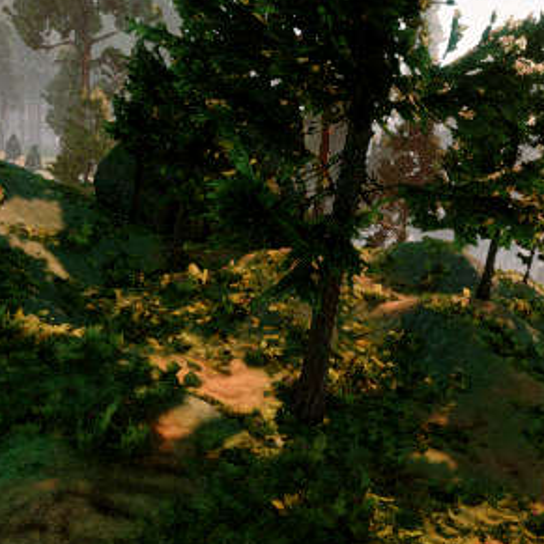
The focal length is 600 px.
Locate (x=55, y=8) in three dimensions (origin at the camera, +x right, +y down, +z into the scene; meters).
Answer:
(-26.83, -33.39, 82.79)

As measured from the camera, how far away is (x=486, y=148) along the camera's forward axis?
11.7 m

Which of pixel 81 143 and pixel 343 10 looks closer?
pixel 343 10

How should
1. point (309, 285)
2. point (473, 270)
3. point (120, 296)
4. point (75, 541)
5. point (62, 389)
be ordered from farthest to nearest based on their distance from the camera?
point (473, 270) > point (120, 296) > point (62, 389) > point (309, 285) > point (75, 541)

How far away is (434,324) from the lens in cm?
1210

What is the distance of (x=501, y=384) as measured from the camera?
33.7 feet

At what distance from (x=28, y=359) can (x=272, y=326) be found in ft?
18.9

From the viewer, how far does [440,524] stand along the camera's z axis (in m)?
6.74

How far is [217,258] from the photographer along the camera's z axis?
14384mm

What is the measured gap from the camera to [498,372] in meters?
10.5

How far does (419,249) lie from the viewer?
19.5m

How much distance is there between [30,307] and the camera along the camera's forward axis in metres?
8.68

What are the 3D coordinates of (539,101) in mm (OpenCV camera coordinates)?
(5422, -3410, 11572)

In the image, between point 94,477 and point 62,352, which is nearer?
point 94,477

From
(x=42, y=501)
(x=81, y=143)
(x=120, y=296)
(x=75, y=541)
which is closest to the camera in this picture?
(x=75, y=541)

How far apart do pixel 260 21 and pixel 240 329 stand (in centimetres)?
592

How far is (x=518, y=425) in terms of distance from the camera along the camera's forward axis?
30.4 ft

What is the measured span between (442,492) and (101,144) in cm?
6783

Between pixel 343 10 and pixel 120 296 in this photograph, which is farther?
pixel 120 296

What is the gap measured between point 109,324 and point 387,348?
5.36 m

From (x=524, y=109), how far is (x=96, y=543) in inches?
418

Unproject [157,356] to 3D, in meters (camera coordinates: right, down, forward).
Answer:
(-1.86, 1.46, 10.48)

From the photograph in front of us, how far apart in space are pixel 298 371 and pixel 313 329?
2.37 metres
